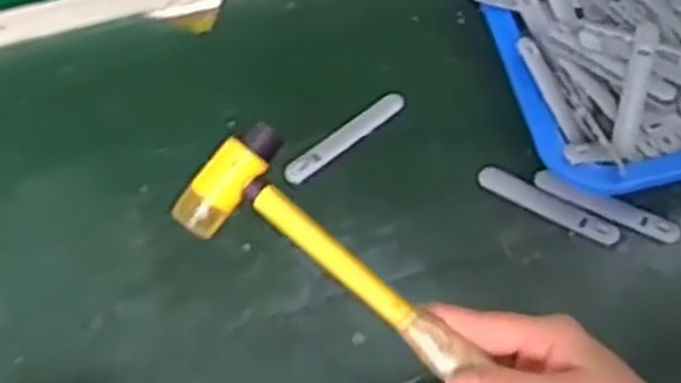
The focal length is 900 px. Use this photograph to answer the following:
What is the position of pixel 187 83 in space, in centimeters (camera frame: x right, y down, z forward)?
(-10.5, -7.6, 64.6)

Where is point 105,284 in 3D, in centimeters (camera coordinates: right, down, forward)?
(-13.8, 5.5, 56.0)

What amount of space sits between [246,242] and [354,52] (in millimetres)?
169

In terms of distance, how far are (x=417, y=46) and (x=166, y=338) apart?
265 millimetres

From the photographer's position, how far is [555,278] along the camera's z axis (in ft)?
1.719

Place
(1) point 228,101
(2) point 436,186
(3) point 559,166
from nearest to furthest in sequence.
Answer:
(3) point 559,166 < (2) point 436,186 < (1) point 228,101

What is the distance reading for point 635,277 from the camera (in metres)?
0.519

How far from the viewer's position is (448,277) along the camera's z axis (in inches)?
20.96

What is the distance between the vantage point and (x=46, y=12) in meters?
0.699

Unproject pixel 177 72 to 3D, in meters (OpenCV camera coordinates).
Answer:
(-0.113, -0.084, 0.651)

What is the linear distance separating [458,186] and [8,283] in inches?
10.90

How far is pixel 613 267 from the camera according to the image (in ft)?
1.716

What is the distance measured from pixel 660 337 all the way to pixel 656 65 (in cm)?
17.0

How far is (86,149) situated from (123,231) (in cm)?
7.2

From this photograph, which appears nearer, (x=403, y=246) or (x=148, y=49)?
(x=403, y=246)

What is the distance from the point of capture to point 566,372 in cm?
41.5

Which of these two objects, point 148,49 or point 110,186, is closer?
point 110,186

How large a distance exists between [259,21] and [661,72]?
294 millimetres

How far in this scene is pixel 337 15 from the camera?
66.5 centimetres

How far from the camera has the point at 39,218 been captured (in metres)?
0.592

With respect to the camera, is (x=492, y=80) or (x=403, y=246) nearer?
(x=403, y=246)

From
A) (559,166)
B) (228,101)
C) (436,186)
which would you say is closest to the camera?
(559,166)

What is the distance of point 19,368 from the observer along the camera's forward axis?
20.93 inches
